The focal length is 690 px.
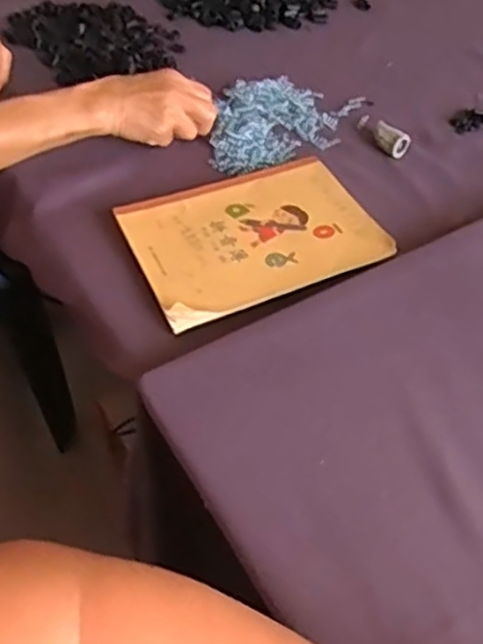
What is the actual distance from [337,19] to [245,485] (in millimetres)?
700

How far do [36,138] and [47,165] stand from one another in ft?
0.093

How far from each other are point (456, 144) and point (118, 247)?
0.386 meters

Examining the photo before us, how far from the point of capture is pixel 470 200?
67.6cm

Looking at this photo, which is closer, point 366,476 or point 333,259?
point 366,476

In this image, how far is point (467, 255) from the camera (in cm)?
57.1

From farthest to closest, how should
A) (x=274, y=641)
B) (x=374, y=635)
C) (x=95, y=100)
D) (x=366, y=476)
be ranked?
1. (x=95, y=100)
2. (x=366, y=476)
3. (x=374, y=635)
4. (x=274, y=641)

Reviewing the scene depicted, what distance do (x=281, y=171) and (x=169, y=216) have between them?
0.431ft

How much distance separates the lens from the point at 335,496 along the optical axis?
44.5 cm

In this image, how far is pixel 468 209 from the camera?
665mm

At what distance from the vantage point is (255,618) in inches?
11.38

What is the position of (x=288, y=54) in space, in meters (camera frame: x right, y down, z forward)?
(0.058, -0.332, 0.839)

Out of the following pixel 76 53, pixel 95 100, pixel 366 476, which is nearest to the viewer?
pixel 366 476

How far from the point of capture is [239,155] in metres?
0.691

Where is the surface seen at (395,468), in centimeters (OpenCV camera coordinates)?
(10.1, 9.6, 45.5)

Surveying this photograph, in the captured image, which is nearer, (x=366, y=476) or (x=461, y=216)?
(x=366, y=476)

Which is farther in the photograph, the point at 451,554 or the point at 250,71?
the point at 250,71

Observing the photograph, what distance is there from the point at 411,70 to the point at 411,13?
16.3cm

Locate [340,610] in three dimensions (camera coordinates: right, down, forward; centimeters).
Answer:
(5.8, 16.6, 40.4)

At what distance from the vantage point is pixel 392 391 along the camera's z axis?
19.35 inches

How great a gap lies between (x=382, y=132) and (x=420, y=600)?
1.553ft

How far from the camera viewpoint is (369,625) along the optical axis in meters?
0.398

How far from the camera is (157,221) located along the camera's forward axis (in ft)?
1.997
